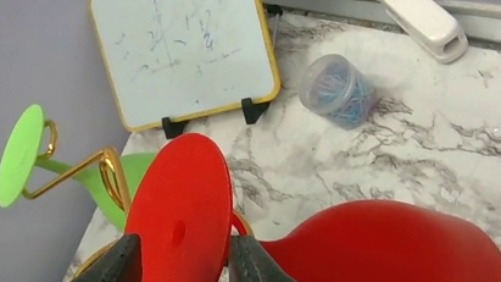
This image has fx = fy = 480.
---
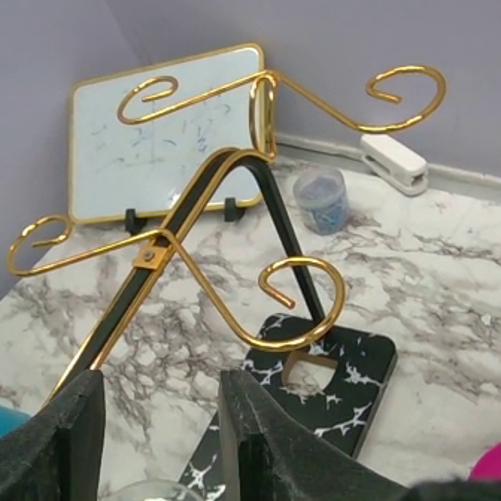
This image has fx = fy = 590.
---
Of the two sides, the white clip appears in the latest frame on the right.
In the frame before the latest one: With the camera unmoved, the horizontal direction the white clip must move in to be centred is left.
